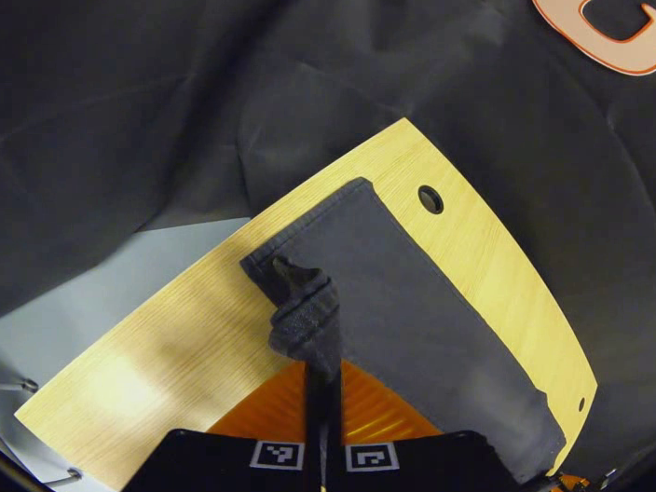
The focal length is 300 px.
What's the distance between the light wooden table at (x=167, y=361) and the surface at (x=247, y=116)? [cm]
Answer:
Roughly 64.9 centimetres
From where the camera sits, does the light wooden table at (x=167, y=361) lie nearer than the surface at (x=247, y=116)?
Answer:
Yes
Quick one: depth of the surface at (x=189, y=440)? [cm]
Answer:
Roughly 6.3 centimetres
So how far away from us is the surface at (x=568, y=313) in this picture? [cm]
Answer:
Roughly 56.3 centimetres
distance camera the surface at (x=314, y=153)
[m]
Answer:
Roughly 0.739 metres
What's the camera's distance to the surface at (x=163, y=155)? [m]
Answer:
Roughly 0.577 metres
